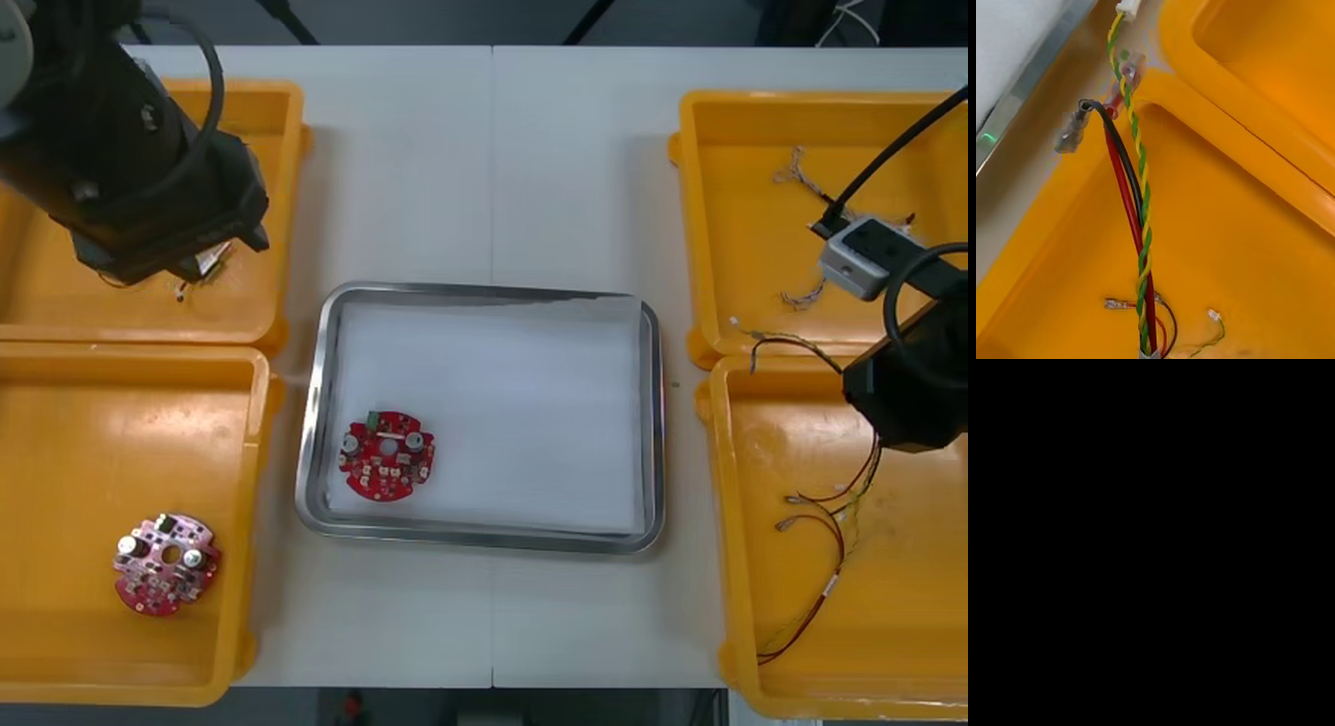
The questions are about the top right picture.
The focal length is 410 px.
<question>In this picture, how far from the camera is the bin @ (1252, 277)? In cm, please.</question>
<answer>27.9</answer>
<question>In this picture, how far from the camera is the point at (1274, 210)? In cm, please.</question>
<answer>26.6</answer>
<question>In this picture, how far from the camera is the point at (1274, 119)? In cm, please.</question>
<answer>18.8</answer>
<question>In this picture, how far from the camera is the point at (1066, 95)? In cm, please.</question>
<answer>25.9</answer>
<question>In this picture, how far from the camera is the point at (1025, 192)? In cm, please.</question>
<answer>27.7</answer>
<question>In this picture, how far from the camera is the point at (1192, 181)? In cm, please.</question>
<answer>26.4</answer>
